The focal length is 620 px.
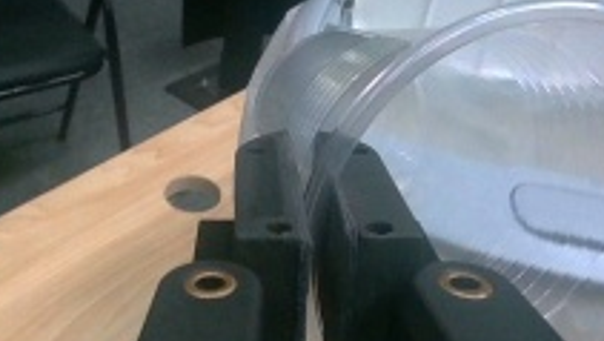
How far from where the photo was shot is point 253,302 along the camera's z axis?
0.070 m

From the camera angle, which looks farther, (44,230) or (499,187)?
(44,230)

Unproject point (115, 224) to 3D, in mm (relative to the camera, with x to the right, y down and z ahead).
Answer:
(-154, 45, 500)

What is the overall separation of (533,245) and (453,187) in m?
0.028

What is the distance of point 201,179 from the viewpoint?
1.847ft

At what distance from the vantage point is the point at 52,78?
100.9 cm

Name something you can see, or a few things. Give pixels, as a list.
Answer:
- clear plastic cup (522, 110)

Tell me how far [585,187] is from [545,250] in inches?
1.26

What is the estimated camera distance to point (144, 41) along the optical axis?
6.479 ft

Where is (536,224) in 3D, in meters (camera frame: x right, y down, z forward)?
(0.067, 0.016, 0.187)

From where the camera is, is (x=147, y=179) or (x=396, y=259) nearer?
(x=396, y=259)

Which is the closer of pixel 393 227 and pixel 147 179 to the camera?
pixel 393 227

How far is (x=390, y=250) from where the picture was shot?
0.267 ft

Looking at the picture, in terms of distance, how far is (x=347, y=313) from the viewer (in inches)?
3.27

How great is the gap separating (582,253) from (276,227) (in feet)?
0.426

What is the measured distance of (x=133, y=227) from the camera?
0.501 metres

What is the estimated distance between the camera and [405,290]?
0.255ft
